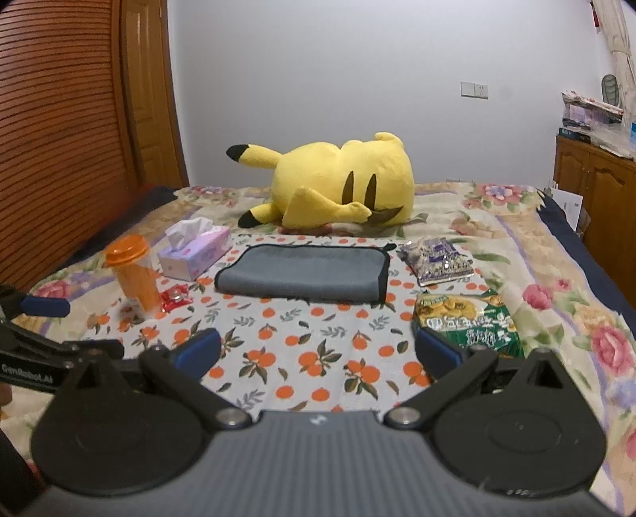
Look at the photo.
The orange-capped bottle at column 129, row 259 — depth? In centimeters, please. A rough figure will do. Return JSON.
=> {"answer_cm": 39}
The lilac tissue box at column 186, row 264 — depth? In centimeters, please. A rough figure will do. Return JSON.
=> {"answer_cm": 54}
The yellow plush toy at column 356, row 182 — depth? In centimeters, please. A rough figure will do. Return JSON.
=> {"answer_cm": 71}
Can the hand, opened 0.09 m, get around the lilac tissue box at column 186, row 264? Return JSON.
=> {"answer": true}
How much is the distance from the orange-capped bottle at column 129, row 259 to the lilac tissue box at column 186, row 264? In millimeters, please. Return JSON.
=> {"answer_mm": 150}
